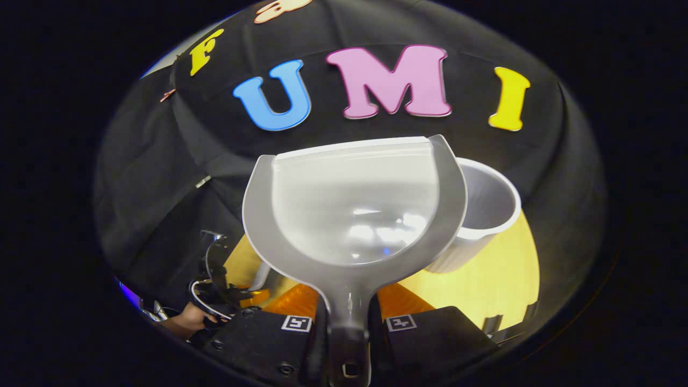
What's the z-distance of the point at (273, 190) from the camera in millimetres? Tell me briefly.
The point at (273, 190) is at a depth of 171 mm.
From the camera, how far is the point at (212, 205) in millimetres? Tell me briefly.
The point at (212, 205) lies at roughly 688 mm from the camera.
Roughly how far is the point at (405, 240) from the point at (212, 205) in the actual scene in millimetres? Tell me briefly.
Measured in 3D, the distance from the point at (405, 240) to the point at (212, 205) is 913 mm.
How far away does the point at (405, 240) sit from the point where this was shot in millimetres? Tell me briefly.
Along the camera's viewing axis, the point at (405, 240) is 143 mm out.
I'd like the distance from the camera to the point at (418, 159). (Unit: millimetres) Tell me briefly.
Along the camera's viewing axis, the point at (418, 159) is 154 mm out.
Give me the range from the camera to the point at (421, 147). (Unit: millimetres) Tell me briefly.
The point at (421, 147) has a depth from the camera of 153 mm.
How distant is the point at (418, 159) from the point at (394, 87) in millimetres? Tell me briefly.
Measured in 3D, the distance from the point at (394, 87) to the point at (418, 159) is 334 mm.
